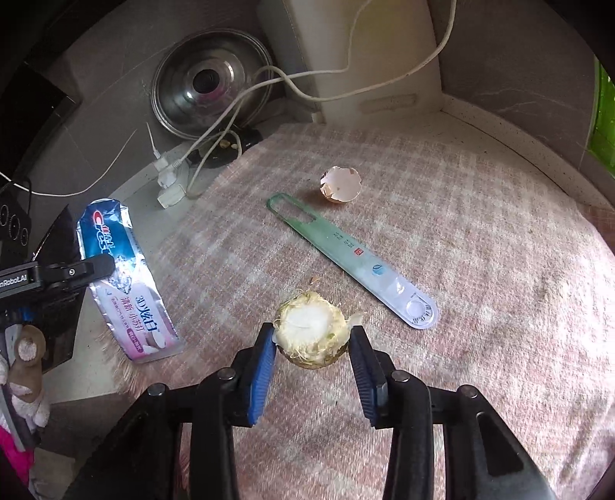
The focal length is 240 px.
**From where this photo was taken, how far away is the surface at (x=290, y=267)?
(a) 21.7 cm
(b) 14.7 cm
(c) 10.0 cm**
(a) 21.7 cm

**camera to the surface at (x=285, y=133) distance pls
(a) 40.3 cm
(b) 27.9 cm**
(a) 40.3 cm

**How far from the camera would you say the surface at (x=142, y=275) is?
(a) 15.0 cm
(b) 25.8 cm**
(a) 15.0 cm

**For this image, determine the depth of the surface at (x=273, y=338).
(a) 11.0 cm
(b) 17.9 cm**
(a) 11.0 cm

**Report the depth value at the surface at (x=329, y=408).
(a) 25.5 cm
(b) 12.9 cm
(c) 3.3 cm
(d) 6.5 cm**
(b) 12.9 cm

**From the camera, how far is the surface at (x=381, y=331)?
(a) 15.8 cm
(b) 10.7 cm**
(a) 15.8 cm

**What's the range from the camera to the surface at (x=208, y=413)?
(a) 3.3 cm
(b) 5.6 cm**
(b) 5.6 cm

